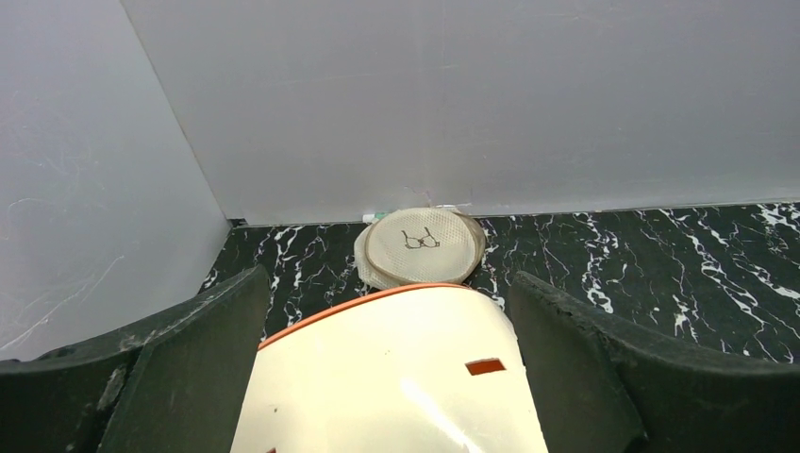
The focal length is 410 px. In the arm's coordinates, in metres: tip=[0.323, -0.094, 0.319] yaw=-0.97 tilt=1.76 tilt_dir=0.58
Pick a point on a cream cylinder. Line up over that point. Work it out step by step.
Cream cylinder: pixel (396, 378)
Where the gripper would land: (403, 376)
Gap right in the picture ~ -0.003 m
Gap up in the picture ~ -0.001 m
Picture right, in the arm's axes = (cos(yaw), sin(yaw)) = (cos(-0.97), sin(-0.97)) = (0.565, -0.825)
Picture up, in the arm's axes = (-sin(yaw), cos(yaw)) = (0.825, 0.565)
Move = gap right * picture right + gap up * picture up = -0.003 * (0.565, -0.825) + (-0.001) * (0.825, 0.565) = (-0.003, 0.002) m
Goal = tip + move = (0.323, -0.094) + (-0.003, 0.002) = (0.320, -0.092) m
Distance to move = sqrt((-0.003)**2 + 0.002**2) = 0.004 m
Already lined up (within 0.02 m)? 0.004 < 0.02, so yes
